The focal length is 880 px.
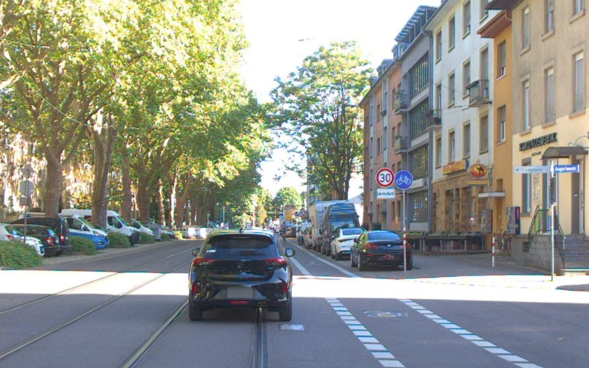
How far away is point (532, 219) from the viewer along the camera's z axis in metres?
32.7

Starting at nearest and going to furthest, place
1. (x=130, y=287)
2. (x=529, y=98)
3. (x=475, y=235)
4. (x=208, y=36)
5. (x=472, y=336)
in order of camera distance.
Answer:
(x=472, y=336) < (x=130, y=287) < (x=529, y=98) < (x=208, y=36) < (x=475, y=235)

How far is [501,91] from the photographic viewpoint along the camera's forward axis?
40108 mm

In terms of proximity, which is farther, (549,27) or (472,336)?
(549,27)

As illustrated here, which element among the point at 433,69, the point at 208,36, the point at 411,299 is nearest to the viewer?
the point at 411,299

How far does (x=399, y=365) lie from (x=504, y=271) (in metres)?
17.9

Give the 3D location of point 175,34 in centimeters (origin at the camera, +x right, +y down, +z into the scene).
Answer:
(-457, -545, 3377)

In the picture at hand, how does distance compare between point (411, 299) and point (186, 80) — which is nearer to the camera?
point (411, 299)

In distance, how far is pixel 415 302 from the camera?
18049mm

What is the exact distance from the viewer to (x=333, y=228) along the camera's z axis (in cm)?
4773

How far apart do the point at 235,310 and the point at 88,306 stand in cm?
451

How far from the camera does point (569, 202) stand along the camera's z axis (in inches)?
1138

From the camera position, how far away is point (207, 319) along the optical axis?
14478 millimetres

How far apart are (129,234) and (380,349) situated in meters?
50.9

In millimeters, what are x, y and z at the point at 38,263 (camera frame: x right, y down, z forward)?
(-9483, 2817, 32447)

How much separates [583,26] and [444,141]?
967 inches

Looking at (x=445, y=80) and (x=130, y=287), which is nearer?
(x=130, y=287)

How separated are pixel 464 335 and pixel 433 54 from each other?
44330mm

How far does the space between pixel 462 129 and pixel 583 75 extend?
19.6 meters

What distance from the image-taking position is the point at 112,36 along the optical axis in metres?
29.7

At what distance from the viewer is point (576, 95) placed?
93.8ft

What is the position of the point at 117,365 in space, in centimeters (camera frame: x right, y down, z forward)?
(-197, 193, 971)

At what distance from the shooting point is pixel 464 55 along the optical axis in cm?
4760
